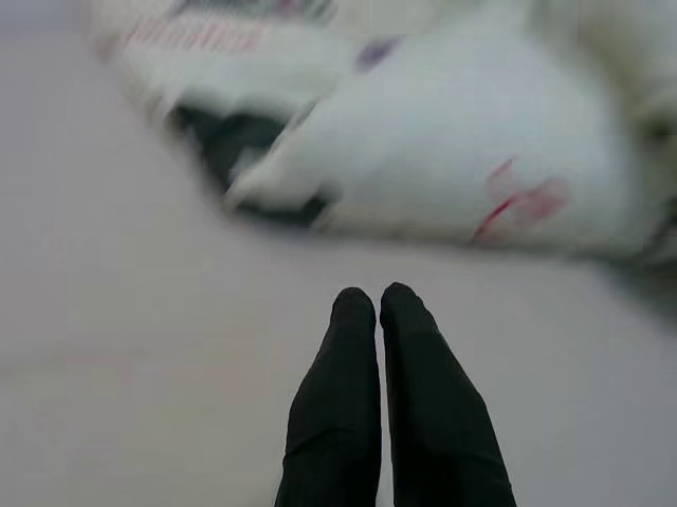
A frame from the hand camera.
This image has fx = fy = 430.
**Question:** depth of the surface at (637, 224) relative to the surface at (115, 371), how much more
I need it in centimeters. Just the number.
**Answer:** 6.2

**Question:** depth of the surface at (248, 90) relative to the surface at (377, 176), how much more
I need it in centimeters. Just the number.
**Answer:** 9.5

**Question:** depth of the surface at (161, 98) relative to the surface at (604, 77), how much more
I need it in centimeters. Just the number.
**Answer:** 11.8

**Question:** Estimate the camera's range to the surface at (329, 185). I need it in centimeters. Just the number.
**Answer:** 28.6

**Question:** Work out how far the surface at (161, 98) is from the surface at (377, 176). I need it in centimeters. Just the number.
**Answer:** 25.5

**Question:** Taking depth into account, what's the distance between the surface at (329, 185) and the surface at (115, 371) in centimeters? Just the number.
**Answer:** 16.5

